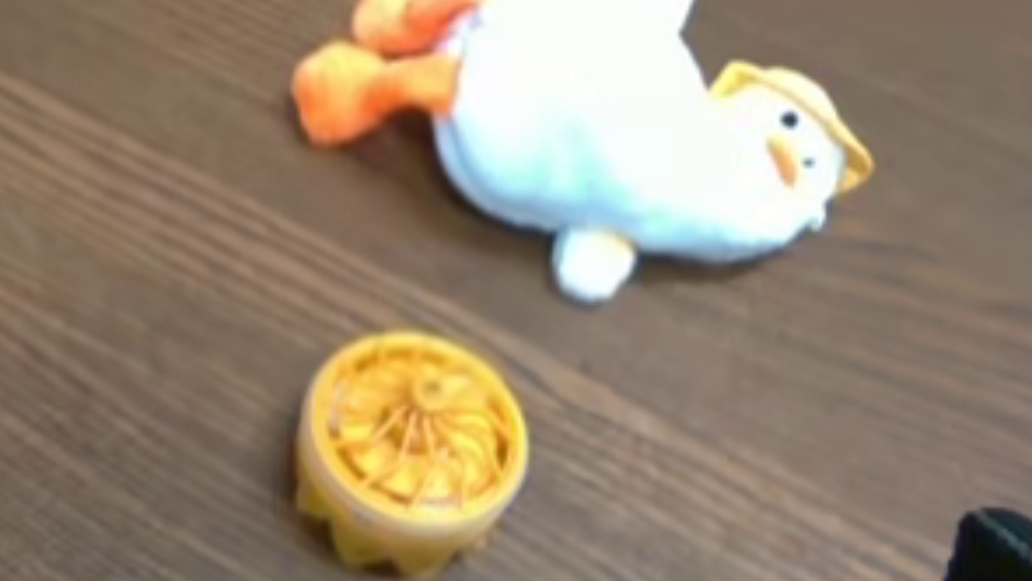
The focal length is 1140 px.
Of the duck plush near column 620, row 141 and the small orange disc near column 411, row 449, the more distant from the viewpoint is the duck plush.
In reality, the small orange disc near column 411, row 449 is 5.1 cm wide.
